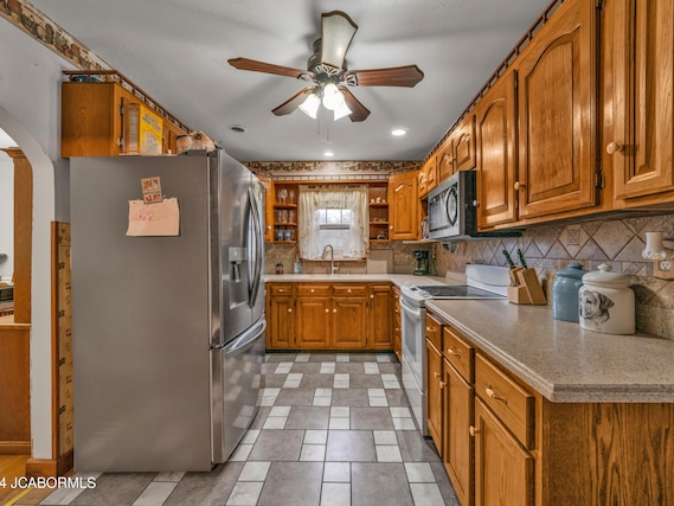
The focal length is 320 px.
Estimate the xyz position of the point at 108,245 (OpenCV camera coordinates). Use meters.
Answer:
(-1.23, -0.04, 1.74)

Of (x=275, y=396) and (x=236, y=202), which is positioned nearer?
(x=236, y=202)

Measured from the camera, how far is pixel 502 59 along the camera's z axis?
2.05 m

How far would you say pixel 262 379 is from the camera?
2527 millimetres

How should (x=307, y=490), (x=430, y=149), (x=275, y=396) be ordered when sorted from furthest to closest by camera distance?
(x=430, y=149) > (x=275, y=396) > (x=307, y=490)

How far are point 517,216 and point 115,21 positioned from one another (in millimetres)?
2340

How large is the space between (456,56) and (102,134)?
85.8 inches

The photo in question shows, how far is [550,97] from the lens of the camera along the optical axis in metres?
1.26

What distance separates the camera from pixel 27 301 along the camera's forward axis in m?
1.87

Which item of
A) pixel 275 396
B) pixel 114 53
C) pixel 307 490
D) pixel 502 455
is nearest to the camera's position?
pixel 502 455

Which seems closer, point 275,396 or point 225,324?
point 225,324

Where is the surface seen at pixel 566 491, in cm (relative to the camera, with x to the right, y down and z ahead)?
(59, 61, 80)

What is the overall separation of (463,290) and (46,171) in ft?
9.11

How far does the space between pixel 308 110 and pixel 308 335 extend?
2.53 metres

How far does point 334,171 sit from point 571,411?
13.0 feet

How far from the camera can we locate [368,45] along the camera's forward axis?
1.92 meters

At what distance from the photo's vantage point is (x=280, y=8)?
163 cm

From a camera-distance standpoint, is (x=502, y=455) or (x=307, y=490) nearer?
(x=502, y=455)

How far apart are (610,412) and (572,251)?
103cm

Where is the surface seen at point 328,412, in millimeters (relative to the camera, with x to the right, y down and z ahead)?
(-59, 1209, 2402)

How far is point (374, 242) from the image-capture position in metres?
4.38

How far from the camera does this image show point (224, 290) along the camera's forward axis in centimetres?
176

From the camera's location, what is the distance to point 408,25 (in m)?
1.76
